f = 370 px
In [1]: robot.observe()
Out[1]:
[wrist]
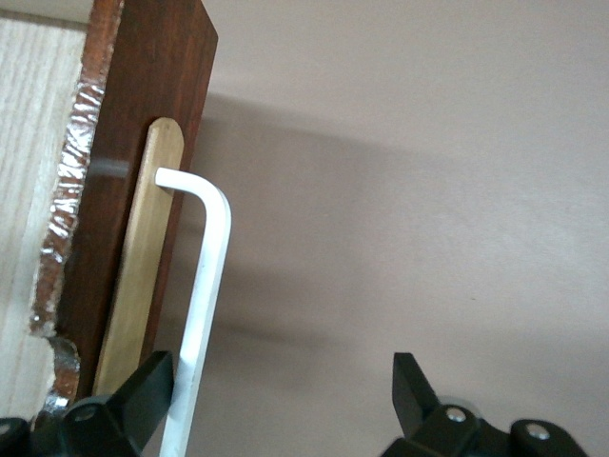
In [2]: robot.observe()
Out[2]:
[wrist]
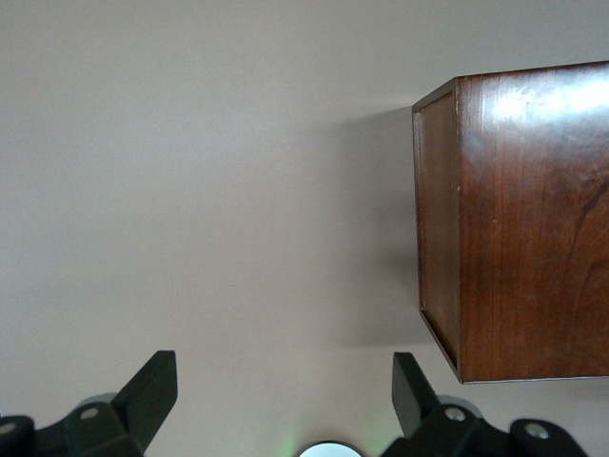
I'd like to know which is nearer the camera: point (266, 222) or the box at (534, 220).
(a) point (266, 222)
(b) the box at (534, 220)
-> (b) the box at (534, 220)
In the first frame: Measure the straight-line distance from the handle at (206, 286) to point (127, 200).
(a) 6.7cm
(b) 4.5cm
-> (b) 4.5cm
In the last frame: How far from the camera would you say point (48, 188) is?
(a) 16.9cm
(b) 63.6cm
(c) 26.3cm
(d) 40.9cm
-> (b) 63.6cm
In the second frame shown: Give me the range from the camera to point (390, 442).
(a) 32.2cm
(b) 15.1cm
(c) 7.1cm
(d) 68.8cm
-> (d) 68.8cm
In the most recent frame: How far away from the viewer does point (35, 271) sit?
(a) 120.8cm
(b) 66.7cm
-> (b) 66.7cm
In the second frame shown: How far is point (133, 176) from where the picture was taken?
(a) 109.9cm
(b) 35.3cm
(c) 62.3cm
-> (c) 62.3cm
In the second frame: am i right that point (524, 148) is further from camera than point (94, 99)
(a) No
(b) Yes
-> (a) No
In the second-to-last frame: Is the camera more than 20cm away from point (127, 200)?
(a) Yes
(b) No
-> (b) No
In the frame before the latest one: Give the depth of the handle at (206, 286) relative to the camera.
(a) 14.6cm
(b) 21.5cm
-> (a) 14.6cm
